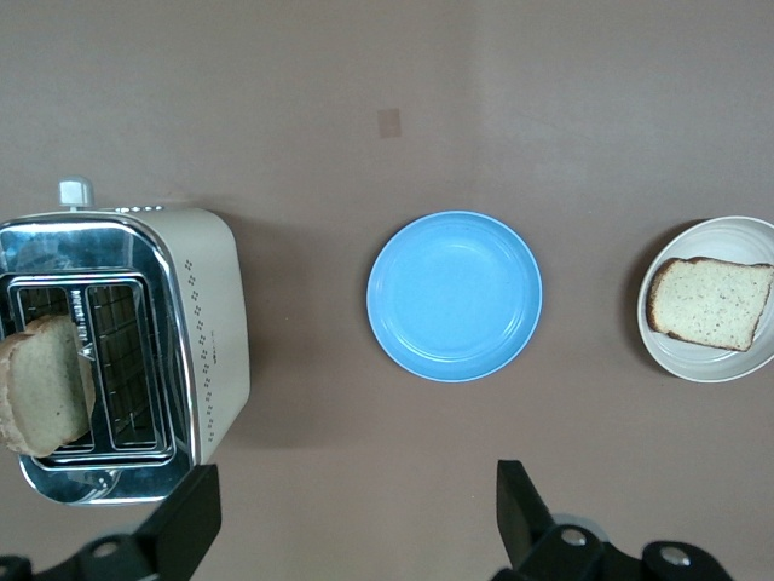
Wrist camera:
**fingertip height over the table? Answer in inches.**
15 inches

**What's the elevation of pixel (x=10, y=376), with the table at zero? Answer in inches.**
9 inches

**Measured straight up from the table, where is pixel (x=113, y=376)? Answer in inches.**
7 inches

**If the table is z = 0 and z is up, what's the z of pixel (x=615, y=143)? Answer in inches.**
0 inches

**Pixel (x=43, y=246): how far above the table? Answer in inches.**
7 inches

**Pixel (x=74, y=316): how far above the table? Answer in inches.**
7 inches

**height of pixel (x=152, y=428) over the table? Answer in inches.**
7 inches

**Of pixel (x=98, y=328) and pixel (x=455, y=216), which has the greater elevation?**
pixel (x=98, y=328)

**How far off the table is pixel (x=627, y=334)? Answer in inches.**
0 inches

